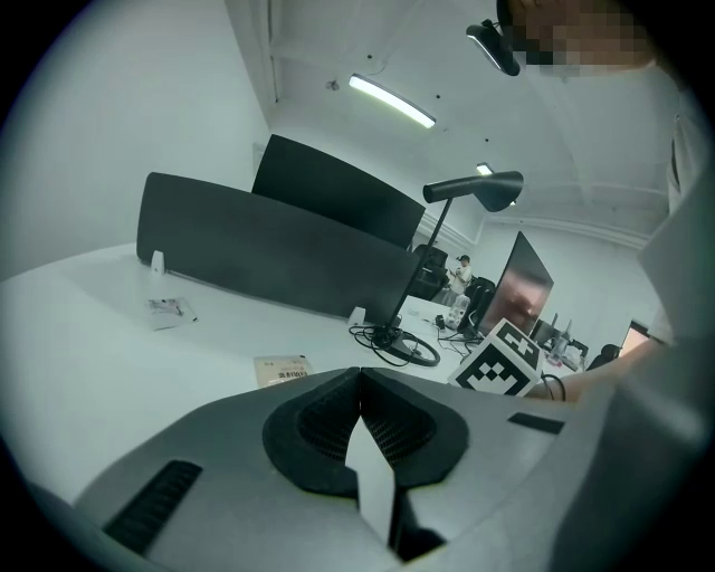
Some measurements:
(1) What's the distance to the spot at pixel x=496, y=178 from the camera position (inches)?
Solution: 13.0 in.
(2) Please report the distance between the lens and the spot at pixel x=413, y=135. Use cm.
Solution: 247.2 cm.
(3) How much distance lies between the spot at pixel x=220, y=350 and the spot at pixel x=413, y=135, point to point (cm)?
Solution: 390.3 cm.
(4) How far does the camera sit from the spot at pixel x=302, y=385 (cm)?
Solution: 7.7 cm.
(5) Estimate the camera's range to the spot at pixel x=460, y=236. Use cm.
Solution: 363.4 cm.
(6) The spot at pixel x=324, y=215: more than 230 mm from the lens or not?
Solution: Yes.
